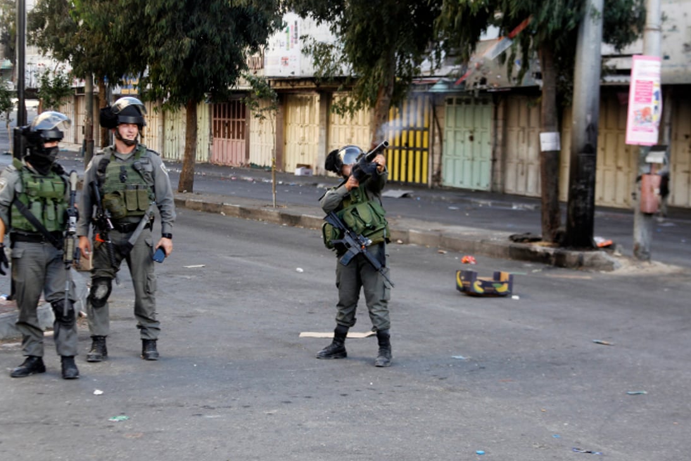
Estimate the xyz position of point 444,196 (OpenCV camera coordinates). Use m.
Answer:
(2.58, -0.87, 25.50)

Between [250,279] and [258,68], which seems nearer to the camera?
[250,279]

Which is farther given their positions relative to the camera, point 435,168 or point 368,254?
point 435,168

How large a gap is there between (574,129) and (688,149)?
962 cm

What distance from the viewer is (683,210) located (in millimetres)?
21308

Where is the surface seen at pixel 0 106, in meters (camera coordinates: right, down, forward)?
(-13.20, -4.75, 37.56)

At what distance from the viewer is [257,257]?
1356cm

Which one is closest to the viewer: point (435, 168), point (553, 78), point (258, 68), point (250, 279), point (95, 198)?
point (95, 198)

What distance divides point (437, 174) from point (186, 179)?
8.35 meters

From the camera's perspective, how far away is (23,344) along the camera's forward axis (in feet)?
21.6

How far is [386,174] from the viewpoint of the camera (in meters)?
7.21

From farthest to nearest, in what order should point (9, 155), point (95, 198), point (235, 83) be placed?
point (9, 155)
point (235, 83)
point (95, 198)

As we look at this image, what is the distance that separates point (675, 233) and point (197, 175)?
20.4 metres

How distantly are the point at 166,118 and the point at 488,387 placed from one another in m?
41.0

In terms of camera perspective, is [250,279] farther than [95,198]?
Yes

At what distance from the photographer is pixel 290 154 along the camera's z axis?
36801 millimetres

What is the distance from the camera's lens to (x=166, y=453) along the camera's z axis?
4.93 m

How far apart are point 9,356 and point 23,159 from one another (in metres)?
1.58

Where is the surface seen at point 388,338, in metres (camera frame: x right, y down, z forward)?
(0.31, 0.78, 7.11)

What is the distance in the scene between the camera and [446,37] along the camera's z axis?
17040 mm

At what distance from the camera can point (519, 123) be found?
26202 millimetres

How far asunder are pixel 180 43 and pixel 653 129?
39.9 feet

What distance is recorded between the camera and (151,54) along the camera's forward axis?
22.2 meters
